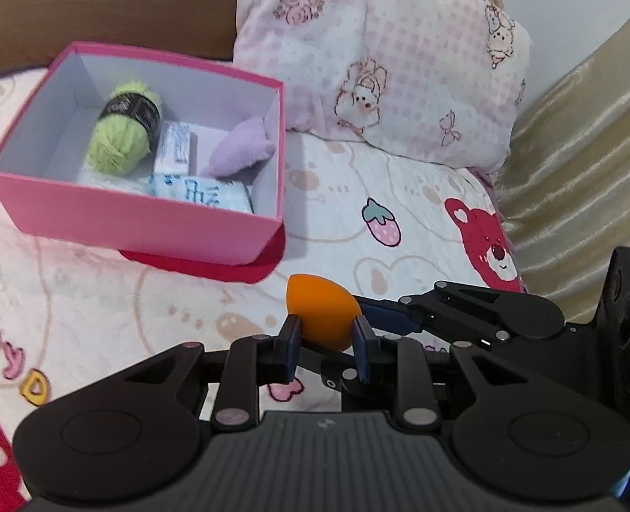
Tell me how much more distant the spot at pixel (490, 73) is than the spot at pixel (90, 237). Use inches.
The spot at pixel (490, 73) is farther by 9.6 inches.
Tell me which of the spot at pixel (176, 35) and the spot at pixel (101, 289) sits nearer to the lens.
the spot at pixel (101, 289)
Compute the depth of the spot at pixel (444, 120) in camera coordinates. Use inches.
Roughly 21.3 inches from the viewpoint.
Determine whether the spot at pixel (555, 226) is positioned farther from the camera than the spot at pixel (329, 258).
yes
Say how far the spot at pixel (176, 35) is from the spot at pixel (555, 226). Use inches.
Looks like 40.5 inches.
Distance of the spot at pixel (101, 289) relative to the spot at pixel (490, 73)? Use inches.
About 29.0 inches.
